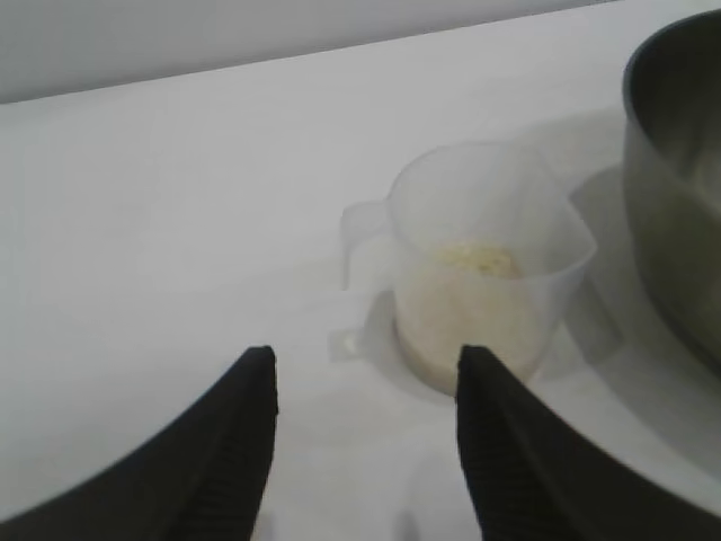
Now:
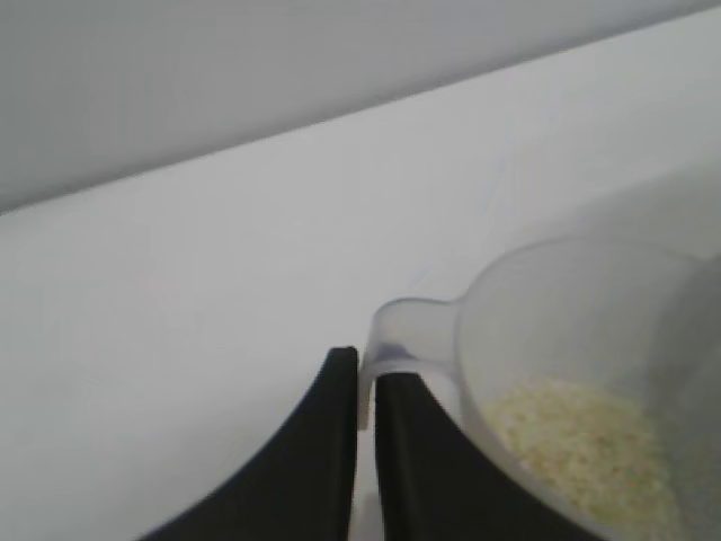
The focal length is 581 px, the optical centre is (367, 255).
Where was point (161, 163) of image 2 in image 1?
[203, 72]
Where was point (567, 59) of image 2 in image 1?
[540, 22]
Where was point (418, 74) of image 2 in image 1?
[418, 22]
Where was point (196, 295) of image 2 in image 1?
[237, 165]
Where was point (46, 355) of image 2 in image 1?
[128, 194]
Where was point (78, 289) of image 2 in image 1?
[146, 153]
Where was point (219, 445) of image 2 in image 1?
[256, 255]
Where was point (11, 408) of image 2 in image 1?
[107, 223]
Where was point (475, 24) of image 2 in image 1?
out of view
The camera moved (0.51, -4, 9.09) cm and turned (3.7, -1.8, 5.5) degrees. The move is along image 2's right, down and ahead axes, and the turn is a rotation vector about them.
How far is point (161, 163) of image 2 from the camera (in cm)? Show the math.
In image 1: (203, 72)
Lens distortion: small
With the camera's turn undone = (203, 72) rotated by (-3.7, 1.8, -5.5) degrees = (211, 129)
Parallax in x = 211 - 161 = 50 px
Pixels from centre = 211 - 367 = -156 px
Depth = (focal length × move right - pixels from centre × move ahead) / parallax = (581 × 0.51 - (-156) × 9.09) / 50 = (296.31 - (-1418.04)) / 50 = 1714.35 / 50 = 34.3 cm
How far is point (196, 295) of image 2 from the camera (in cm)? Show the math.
In image 1: (237, 165)
Lens distortion: small
With the camera's turn undone = (237, 165) rotated by (-3.7, 1.8, -5.5) degrees = (251, 215)
Parallax in y = 215 - 295 = -80 px
Pixels from centre = 215 - 255 = -40 px
Depth = (focal length × move down - pixels from centre × move ahead) / parallax = (581 × (-4) - (-40) × 9.09) / (-80) = (-2324 - (-363.6)) / (-80) = -1960.4 / (-80) = 24.5 cm
